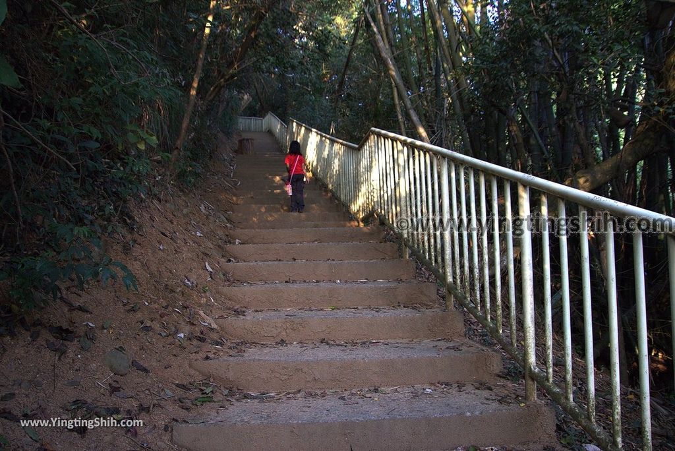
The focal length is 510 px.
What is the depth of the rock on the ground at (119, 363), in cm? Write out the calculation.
Opposite edges: (118, 348), (118, 375)
Physical size ≈ 13.7 cm
Size in the image = 375 - 348 = 27 px
Depth = focal length · physical size / size in the image = 510 · 13.7 / 27 = 258.8 cm
